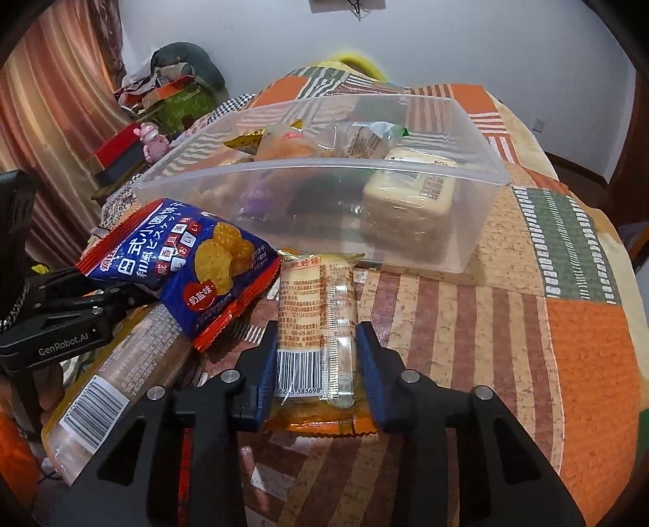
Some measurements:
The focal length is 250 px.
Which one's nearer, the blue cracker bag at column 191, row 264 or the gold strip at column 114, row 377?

The gold strip

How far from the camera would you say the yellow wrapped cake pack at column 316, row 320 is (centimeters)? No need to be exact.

10cm

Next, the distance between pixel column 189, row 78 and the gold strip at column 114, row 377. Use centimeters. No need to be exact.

184cm

